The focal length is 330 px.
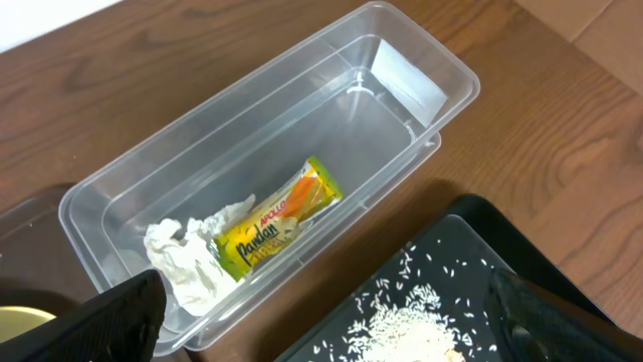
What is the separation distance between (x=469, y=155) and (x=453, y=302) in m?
0.163

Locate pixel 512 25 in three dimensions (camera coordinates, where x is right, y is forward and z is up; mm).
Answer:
(271, 450, 214)

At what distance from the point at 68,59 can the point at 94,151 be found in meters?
0.135

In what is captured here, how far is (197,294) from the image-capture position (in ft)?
0.871

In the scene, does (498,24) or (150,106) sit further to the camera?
(498,24)

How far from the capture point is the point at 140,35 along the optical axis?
40.5cm

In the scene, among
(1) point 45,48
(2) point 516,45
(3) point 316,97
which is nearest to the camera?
(3) point 316,97

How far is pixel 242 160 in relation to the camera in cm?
34.7

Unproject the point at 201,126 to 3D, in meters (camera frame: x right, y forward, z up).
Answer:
(-0.096, 0.267, 0.044)

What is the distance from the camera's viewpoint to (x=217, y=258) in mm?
272

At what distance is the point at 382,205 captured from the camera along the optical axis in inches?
13.32

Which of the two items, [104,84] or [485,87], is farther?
[485,87]

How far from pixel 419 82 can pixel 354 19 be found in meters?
0.089

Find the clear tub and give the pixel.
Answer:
(402, 60)

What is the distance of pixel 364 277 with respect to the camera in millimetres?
310

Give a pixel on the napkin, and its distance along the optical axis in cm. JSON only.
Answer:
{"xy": [186, 255], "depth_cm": 27.5}

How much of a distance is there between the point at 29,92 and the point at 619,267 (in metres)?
0.661

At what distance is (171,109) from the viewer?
0.367 metres

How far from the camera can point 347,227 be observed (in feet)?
1.073
